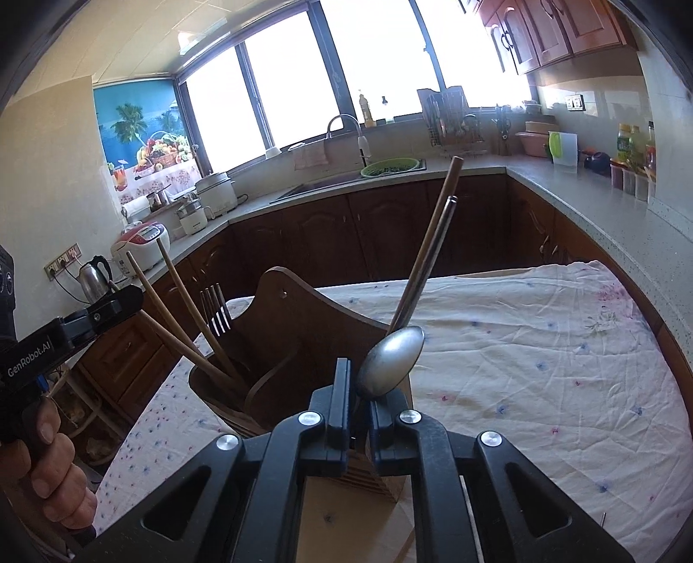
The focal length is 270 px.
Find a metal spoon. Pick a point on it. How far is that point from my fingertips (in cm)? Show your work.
Where the fingertips would meet: pixel (354, 370), depth ≈ 12.9 cm
Metal spoon: pixel (388, 362), depth ≈ 9.3 cm
Forward = object depth - fingertip depth = 9.3 - 12.9 = -3.6 cm
Right of the fingertips ≈ 1.2 cm
Down from the fingertips ≈ -1.3 cm
Total distance = √(forward² + right² + down²) = √((-3.6)² + 1.2² + (-1.3)²) = 4.0 cm
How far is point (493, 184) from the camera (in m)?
0.934
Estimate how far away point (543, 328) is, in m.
0.275
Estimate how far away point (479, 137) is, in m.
1.120
